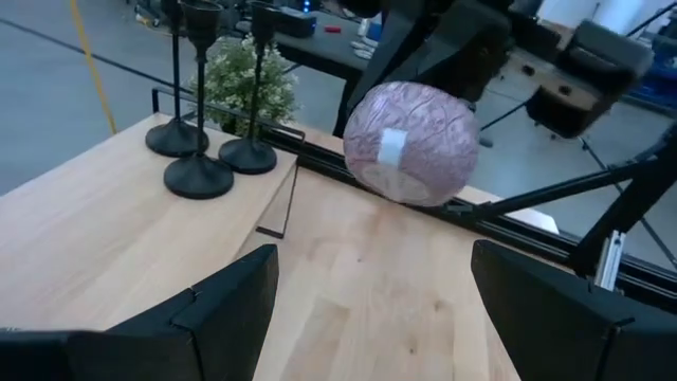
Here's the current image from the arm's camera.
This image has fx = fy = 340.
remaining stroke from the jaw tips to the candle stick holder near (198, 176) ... 23 centimetres
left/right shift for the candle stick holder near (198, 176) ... left 15 centimetres
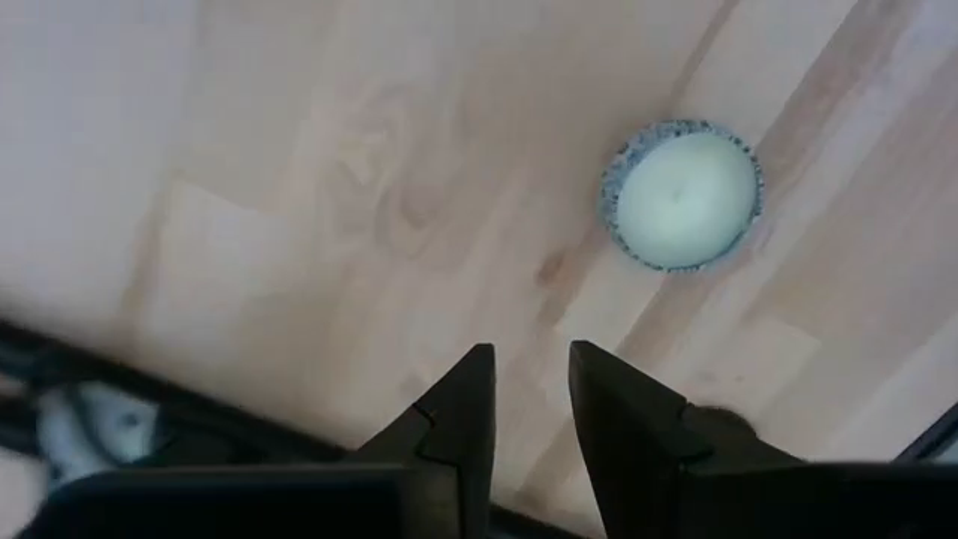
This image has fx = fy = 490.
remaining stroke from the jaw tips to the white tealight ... 9 centimetres
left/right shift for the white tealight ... right 7 centimetres
